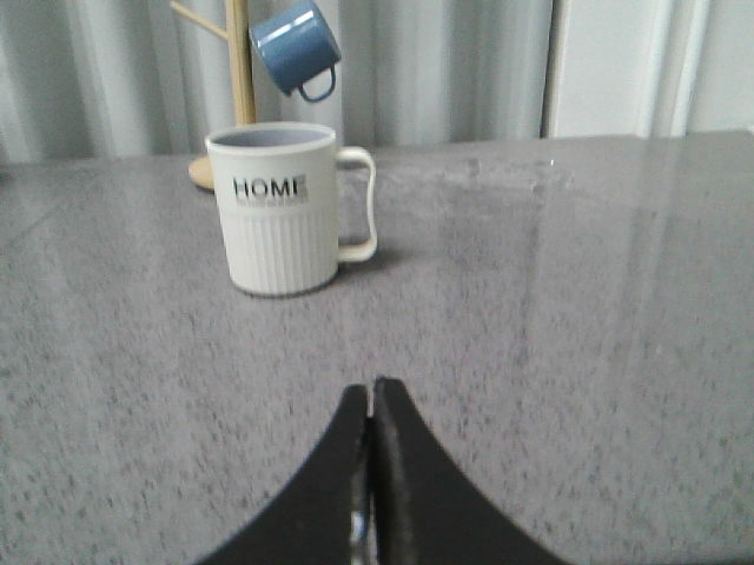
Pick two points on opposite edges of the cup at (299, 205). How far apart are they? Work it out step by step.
Physical size ~ 12.1 cm
Edges: (284, 122), (315, 288)
Size in pixels = sqrt((315 - 284)**2 + (288 - 122)**2) = 169 px
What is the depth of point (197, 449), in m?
0.258
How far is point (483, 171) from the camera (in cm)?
65.5
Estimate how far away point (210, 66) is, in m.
0.714
